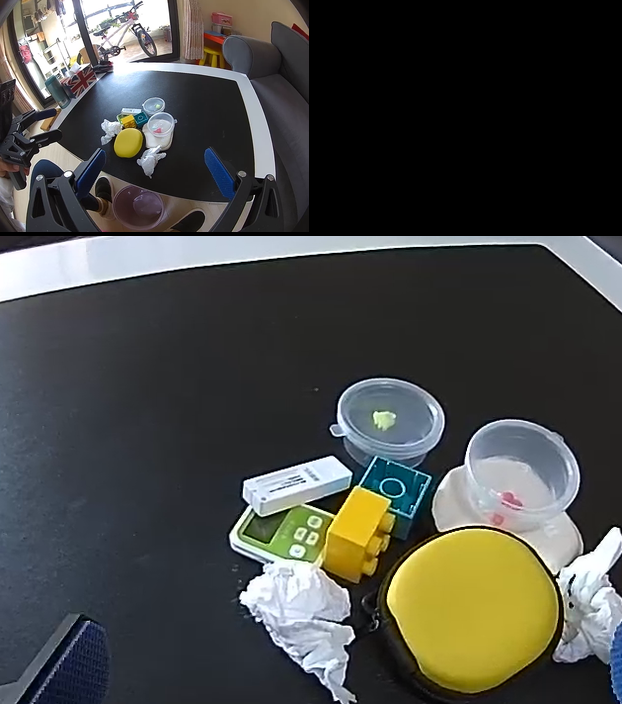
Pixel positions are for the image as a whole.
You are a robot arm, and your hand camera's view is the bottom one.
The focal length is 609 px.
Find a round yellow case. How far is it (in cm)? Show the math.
Pixel: (476, 611)
Endpoints: (392, 660), (543, 562)
Span in the image = sqrt((543 - 392)^2 + (660 - 562)^2) = 180 px
Real span ≈ 7.7 cm
Distance = focal length * real span / span in the image = 609 * 7.7 / 180 = 26.1 cm
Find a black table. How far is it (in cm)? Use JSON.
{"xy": [79, 418], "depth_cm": 34.1}
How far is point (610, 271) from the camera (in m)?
0.582
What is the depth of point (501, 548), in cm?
25.7
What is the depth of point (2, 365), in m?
0.368
